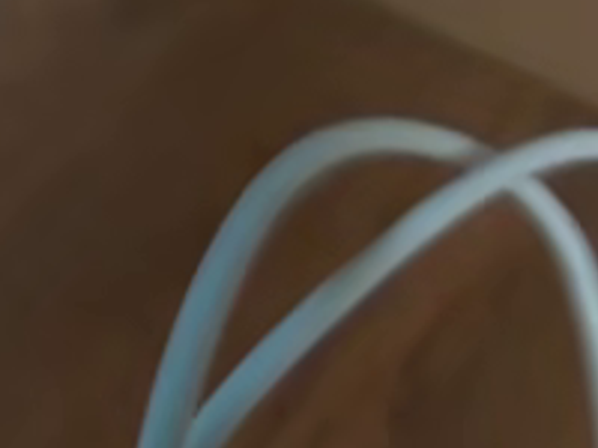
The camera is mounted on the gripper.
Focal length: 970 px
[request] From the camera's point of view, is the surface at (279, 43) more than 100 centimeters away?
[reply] No.
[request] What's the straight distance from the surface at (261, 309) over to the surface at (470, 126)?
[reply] 13.3 centimeters.
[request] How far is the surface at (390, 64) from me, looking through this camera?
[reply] 51.1 centimeters.
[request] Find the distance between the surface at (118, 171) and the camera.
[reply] 49.1 centimeters.
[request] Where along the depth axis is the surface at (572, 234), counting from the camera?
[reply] 44.5 centimeters.
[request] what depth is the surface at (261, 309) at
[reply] 44.7 centimeters.
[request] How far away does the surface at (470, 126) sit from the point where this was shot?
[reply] 48.7 centimeters.
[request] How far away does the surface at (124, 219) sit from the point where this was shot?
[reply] 47.7 centimeters.
